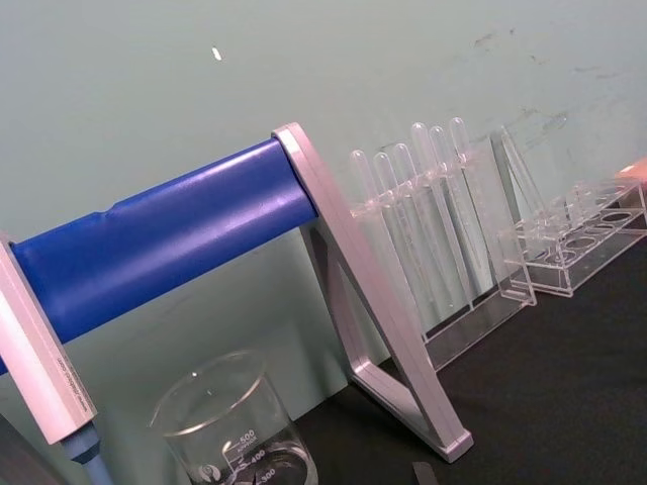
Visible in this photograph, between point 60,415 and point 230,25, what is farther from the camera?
point 230,25

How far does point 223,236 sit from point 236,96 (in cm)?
23.3

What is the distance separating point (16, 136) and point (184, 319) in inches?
9.73

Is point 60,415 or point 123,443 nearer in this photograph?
point 60,415

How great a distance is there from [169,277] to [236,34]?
311mm

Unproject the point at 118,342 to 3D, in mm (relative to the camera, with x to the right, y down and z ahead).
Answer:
(-219, 112, 420)

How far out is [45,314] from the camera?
25.4cm

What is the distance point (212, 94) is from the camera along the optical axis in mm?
451

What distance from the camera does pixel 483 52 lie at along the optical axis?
58.2cm

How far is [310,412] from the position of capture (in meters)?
0.48

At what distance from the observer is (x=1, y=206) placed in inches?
15.25

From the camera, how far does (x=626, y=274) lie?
487 millimetres

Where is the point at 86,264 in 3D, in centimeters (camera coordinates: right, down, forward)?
(-16.0, 1.9, 26.6)

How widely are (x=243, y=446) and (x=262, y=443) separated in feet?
0.05

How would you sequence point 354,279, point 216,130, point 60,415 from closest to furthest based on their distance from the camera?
point 60,415
point 354,279
point 216,130

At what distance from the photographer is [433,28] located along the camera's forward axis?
54.7 centimetres

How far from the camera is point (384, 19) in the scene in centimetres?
51.9

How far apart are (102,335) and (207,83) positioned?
11.67 inches

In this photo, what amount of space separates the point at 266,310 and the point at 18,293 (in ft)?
0.94

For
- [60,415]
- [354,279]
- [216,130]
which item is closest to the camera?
[60,415]

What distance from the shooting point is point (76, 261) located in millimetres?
264

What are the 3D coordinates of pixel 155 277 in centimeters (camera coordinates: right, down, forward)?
(-11.9, 2.9, 27.9)
